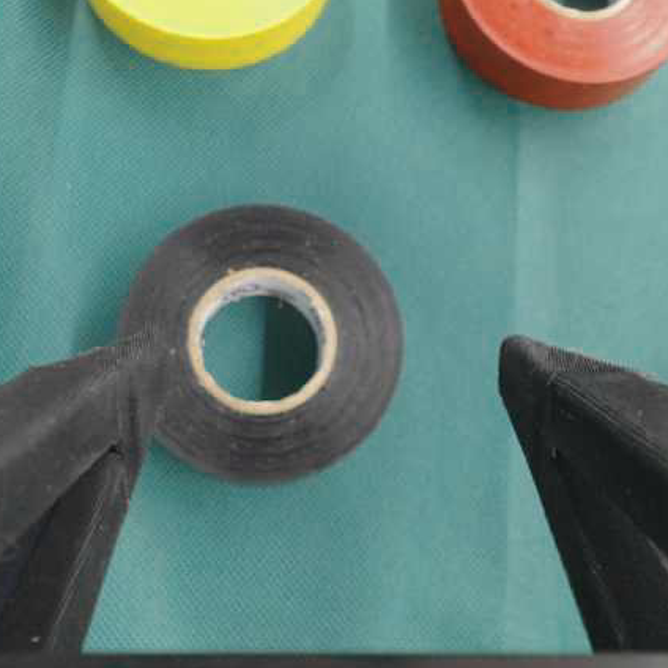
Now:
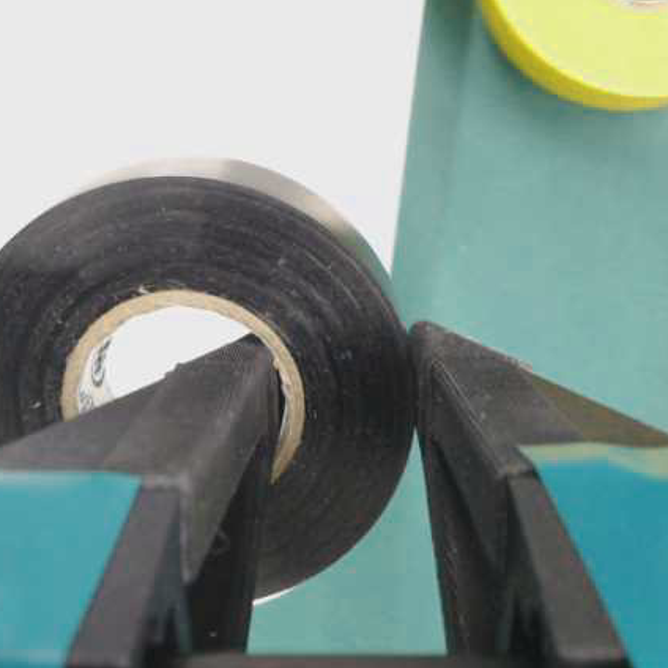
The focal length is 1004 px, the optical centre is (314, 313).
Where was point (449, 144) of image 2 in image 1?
[59, 98]
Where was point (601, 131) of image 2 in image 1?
[193, 87]
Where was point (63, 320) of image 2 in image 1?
out of view
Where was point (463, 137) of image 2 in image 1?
[71, 93]
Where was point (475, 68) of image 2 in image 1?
[78, 36]
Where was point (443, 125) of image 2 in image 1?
[53, 83]
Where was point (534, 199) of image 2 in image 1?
[137, 143]
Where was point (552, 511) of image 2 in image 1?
on the gripper
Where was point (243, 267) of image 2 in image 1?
out of view
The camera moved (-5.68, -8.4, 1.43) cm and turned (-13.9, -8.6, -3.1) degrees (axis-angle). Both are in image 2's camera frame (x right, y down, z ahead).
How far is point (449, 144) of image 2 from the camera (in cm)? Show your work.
In image 1: (59, 98)
Lens distortion: small
Corrected for the turn = (59, 98) rotated by (13.9, 8.6, 3.1) degrees = (220, -177)
Shift in y = -177 − 144 = -321 px
Pixels from centre = -177 − 313 = -490 px
Depth = (focal length × move down − pixels from centre × move ahead) ÷ shift = (1004 × (-8.4) − (-490) × 1.43) ÷ (-321) = (-8433.6 − (-700.7)) ÷ (-321) = -7732.9 ÷ (-321) = 24.1 cm
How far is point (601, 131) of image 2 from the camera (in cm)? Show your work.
In image 1: (193, 87)
Lens distortion: small
Corrected for the turn = (193, 87) rotated by (13.9, 8.6, 3.1) degrees = (361, -190)
Shift in y = -190 − 131 = -321 px
Pixels from centre = -190 − 313 = -503 px
Depth = (focal length × move down − pixels from centre × move ahead) ÷ shift = (1004 × (-8.4) − (-503) × 1.43) ÷ (-321) = (-8433.6 − (-719.29)) ÷ (-321) = -7714.31 ÷ (-321) = 24.0 cm
